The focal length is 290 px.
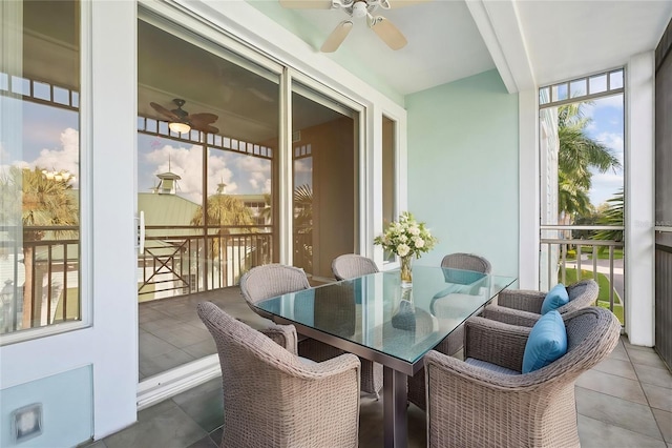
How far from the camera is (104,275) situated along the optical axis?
5.24 feet

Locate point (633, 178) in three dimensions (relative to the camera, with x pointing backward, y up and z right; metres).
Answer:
(-2.81, 0.44, 2.86)

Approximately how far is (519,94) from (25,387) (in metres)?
4.79

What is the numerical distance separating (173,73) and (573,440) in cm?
365

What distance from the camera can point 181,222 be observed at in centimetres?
335

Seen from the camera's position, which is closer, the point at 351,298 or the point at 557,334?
the point at 557,334

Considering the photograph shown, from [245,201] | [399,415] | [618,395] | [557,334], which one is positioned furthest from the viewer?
[245,201]

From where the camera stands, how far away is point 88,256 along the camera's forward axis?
5.15 ft

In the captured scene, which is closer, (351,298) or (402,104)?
(351,298)

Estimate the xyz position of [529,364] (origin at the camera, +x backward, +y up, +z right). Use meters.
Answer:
(-1.08, -0.52, 0.72)

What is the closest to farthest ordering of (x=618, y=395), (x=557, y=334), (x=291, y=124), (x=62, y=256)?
(x=557, y=334)
(x=62, y=256)
(x=618, y=395)
(x=291, y=124)

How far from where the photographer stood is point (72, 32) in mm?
1547

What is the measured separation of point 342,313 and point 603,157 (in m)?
3.42

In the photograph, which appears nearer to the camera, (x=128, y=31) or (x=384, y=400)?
(x=384, y=400)

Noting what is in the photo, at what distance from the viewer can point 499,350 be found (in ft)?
5.00

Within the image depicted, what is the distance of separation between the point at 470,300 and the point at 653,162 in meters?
2.52

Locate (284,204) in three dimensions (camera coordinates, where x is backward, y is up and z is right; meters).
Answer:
(-2.87, 0.19, -0.51)

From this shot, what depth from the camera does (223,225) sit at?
142 inches

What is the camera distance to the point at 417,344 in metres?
1.25

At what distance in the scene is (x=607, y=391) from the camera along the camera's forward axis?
2.02 meters

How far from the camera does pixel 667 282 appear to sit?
244 centimetres

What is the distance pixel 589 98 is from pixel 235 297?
4.55 meters

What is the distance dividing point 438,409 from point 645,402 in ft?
5.92
